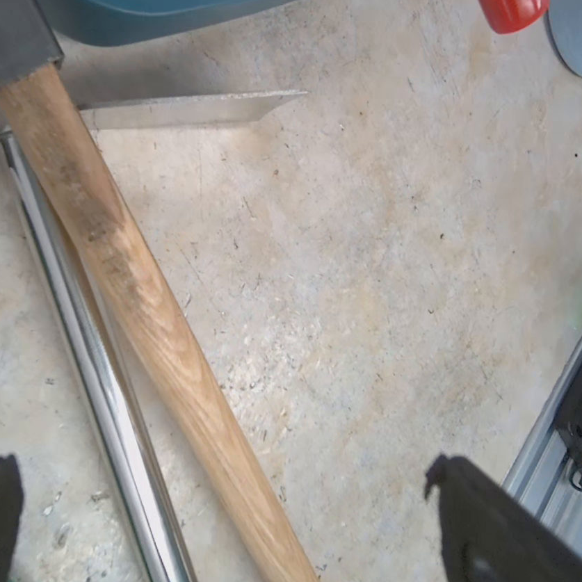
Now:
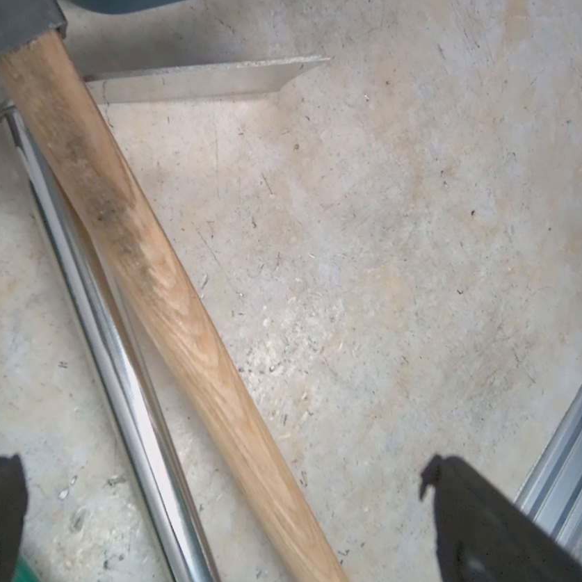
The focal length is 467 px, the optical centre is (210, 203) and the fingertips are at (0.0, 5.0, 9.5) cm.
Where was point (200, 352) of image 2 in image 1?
[185, 368]
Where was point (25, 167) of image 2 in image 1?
[17, 189]
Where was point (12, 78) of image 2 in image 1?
[10, 107]
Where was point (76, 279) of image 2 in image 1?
[65, 297]
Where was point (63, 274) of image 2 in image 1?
[52, 292]
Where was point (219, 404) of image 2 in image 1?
[202, 418]
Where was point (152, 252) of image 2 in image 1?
[140, 271]
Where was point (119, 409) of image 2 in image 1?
[105, 425]
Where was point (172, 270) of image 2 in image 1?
[158, 289]
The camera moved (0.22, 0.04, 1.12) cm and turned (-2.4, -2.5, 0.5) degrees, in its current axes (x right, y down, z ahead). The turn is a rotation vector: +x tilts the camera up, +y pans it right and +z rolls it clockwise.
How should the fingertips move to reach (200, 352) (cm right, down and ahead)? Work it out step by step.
Match in image 1: (185, 368)
Lens distortion: small
With the camera's turn undone = (185, 368) rotated by (2.4, 2.5, -0.5) degrees = (207, 346)
Shift in x = 207 - 200 = 7 px, too small to triangulate
Estimated depth ≈ 18.7 cm
Right of the camera ≈ -0.4 cm
Down from the camera ≈ 5.6 cm
Offset = (right, down, depth) - fingertips = (-0.4, 5.6, 18.7) - (0.0, 5.0, 9.5) = (-0.4, 0.6, 9.2) cm
Is that point where the fingertips would close? no
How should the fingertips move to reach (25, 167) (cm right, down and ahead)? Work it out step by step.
Match in image 1: (17, 189)
Lens distortion: small
With the camera's turn undone = (17, 189) rotated by (2.4, 2.5, -0.5) degrees = (40, 171)
Shift in x = 40 - 25 = 15 px
Pixels from centre = 40 - 210 = -170 px
Depth = (focal length × move right - pixels from centre × move ahead) / shift = (467 × 0.22 - (-170) × 1.12) / 15 = (102.74 - (-190.4)) / 15 = 293.14 / 15 = 19.5 cm
Right of the camera = (x - centre x) × depth / focal length = (25 - 210) × 19.5 / 467 = -7.7 cm
Down from the camera = (y - centre y) × depth / focal length = (167 - 203) × 19.5 / 467 = -1.5 cm
Offset = (right, down, depth) - fingertips = (-7.7, -1.5, 19.5) - (0.0, 5.0, 9.5) = (-7.7, -6.5, 10.0) cm
Is that point where the fingertips would close? no
